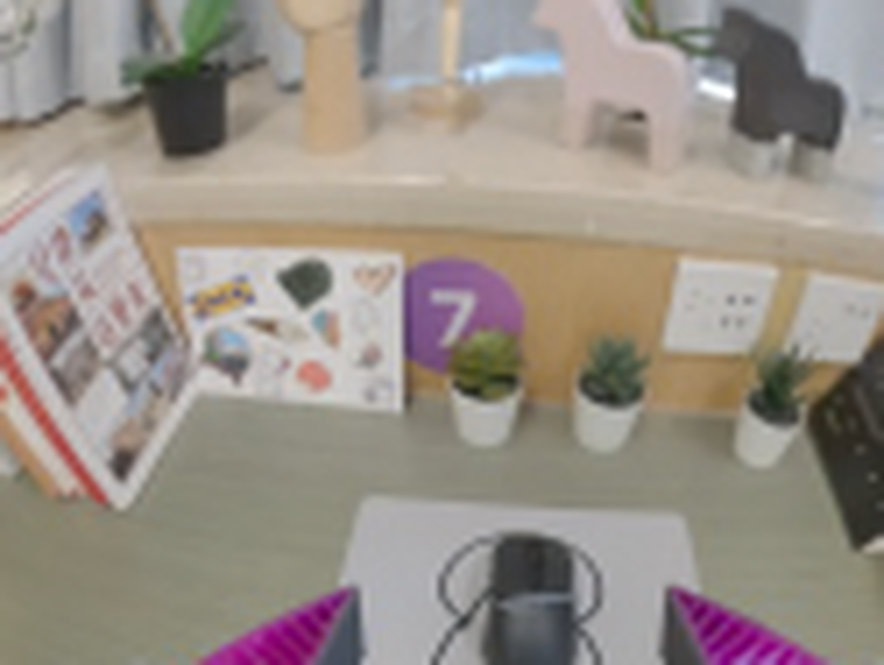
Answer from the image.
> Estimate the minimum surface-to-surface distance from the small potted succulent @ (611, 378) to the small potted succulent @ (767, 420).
0.087 metres.
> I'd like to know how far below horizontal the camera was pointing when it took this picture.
36 degrees.
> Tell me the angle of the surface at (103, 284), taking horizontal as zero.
77 degrees.
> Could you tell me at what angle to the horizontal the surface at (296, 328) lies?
79 degrees.
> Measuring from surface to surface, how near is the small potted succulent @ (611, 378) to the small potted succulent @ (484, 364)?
0.045 metres.
